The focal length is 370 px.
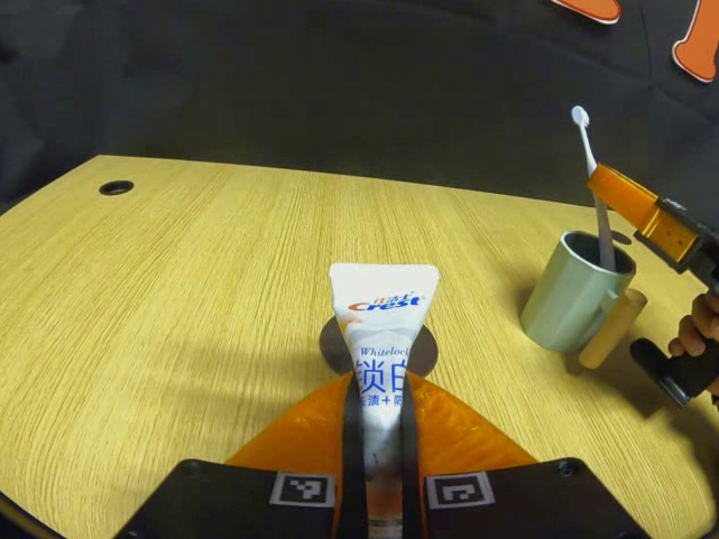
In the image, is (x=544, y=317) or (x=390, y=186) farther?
(x=390, y=186)

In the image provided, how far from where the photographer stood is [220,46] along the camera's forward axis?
0.437 m

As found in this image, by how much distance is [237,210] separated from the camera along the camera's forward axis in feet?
1.526

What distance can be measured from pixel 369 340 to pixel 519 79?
615mm

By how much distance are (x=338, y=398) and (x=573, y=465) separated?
8.5 centimetres

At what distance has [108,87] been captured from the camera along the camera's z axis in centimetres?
44.9

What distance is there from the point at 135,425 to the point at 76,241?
0.296m

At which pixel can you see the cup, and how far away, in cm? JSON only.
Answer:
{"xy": [575, 289], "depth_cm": 26.7}

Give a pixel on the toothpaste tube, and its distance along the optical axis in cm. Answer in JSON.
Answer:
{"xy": [383, 341], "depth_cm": 13.7}

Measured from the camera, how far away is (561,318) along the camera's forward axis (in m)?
0.289

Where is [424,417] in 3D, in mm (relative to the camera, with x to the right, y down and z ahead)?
(21, 59, 114)

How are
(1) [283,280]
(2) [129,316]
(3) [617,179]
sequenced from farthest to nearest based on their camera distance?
(1) [283,280]
(2) [129,316]
(3) [617,179]

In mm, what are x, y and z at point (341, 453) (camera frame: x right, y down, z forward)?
(-6, 62, 93)

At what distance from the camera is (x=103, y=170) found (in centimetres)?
51.1

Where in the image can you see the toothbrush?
(606, 238)

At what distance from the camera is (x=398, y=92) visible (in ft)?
1.723

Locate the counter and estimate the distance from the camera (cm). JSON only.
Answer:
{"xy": [110, 317], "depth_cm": 25.9}

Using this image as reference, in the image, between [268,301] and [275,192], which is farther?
[275,192]

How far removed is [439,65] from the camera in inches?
19.19

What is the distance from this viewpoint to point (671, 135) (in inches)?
22.00

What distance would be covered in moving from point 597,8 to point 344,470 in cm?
77.3
